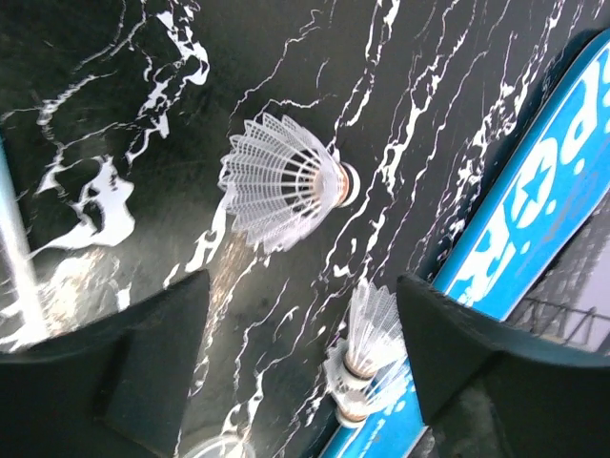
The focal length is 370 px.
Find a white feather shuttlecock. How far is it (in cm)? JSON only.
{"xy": [376, 343], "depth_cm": 25.9}
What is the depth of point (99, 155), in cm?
15.3
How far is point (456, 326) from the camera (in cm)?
8.9
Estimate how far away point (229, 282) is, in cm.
21.4
